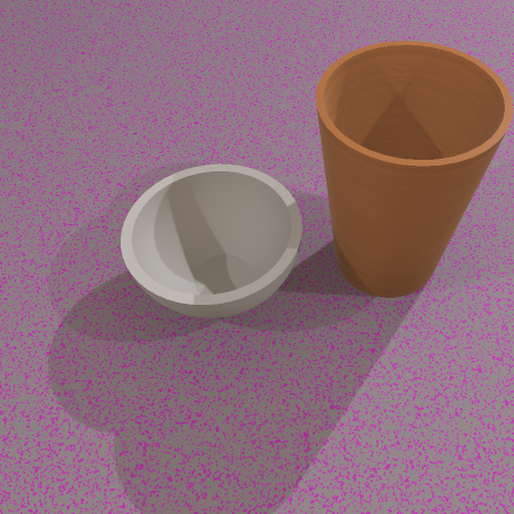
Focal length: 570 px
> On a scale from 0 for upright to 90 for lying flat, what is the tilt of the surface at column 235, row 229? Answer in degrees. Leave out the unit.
39
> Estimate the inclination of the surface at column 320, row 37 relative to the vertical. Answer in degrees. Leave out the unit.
90
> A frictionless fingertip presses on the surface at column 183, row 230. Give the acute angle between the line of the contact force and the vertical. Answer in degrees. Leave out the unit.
56
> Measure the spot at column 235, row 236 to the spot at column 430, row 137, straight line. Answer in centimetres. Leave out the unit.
10.9
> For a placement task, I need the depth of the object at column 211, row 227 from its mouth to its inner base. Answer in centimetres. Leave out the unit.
3.9
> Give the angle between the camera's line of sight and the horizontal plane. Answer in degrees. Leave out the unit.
53
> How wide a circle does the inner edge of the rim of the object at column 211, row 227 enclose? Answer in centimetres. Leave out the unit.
7.2
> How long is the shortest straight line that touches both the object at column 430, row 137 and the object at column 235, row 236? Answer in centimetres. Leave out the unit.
1.4
